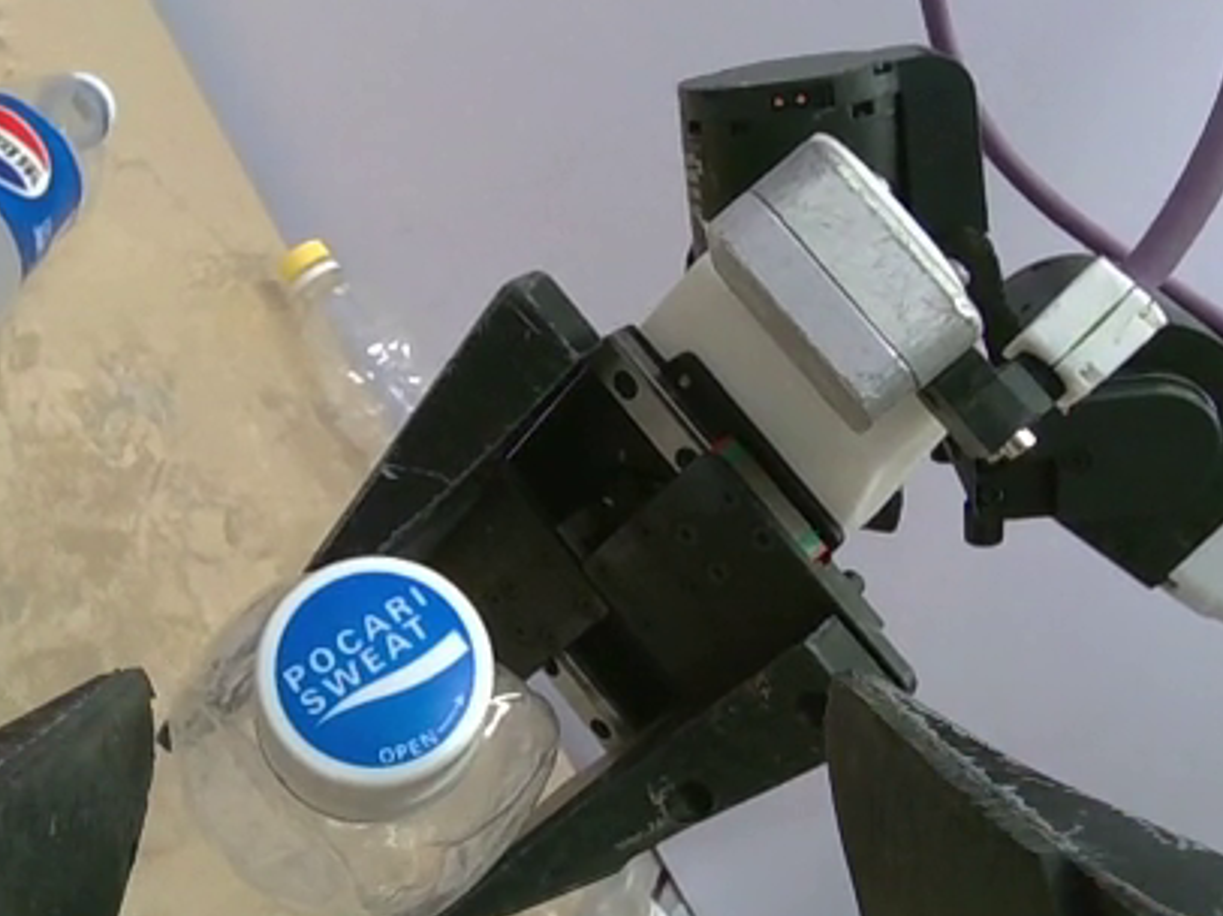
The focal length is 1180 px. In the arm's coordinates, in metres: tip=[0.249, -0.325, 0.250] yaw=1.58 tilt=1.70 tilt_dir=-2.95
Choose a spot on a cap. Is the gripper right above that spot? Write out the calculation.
Cap: pixel (372, 661)
Where the gripper would land: (484, 706)
Gap right in the image ≈ -0.013 m
Gap up in the image ≈ 0.001 m
Image right, in the arm's axes = (cos(yaw), sin(yaw)) = (cos(1.58), sin(1.58)) = (-0.009, 1.000)
Image up, in the arm's axes = (-sin(yaw), cos(yaw)) = (-1.000, -0.009)
Move = gap right · image right + gap up · image up = -0.013 · (-0.009, 1.000) + 0.001 · (-1.000, -0.009) = (-0.001, -0.013) m
Target = tip + move = (0.249, -0.325) + (-0.001, -0.013) = (0.248, -0.338) m
Length of the move = √((-0.001)² + (-0.013)²) = 0.013 m
Lined up (within 0.02 m)? 0.013 < 0.02, so yes
